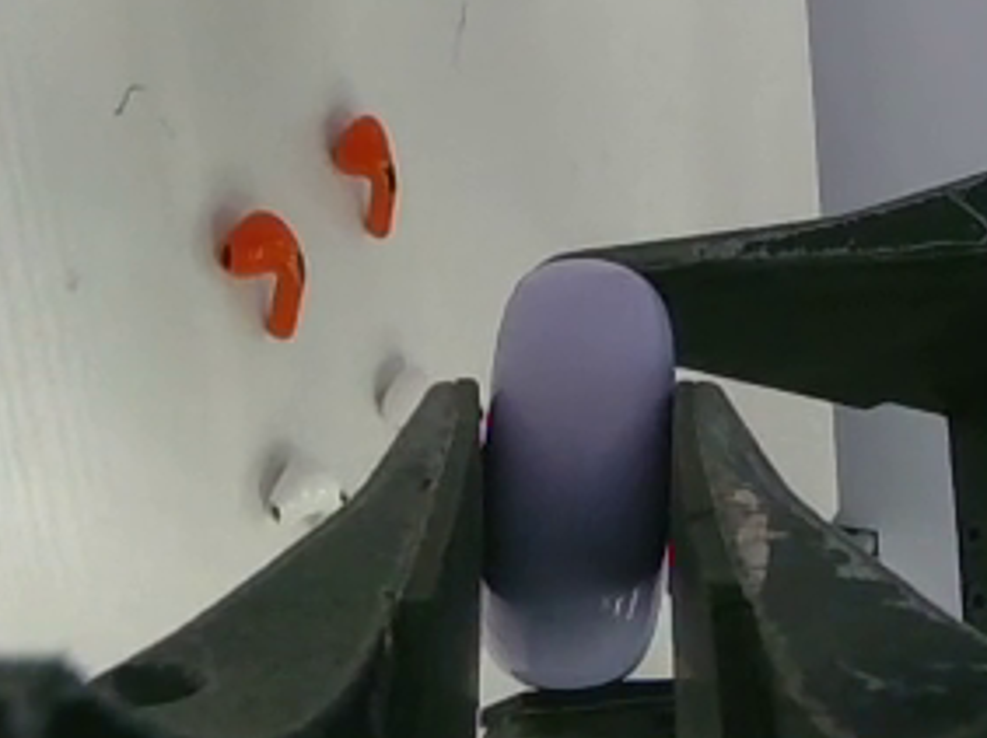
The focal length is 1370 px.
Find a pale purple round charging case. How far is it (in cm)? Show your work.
Pixel: (579, 477)
Edges: (564, 687), (588, 258)
Size in pixels = √((588 - 564)² + (687 - 258)²) = 430 px
True size ≈ 4.6 cm
Distance from the camera = focal length · true size / size in pixels = 1370 · 4.6 / 430 = 14.7 cm
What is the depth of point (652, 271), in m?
0.171
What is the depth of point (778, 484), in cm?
10.7
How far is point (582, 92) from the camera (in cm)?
47.4
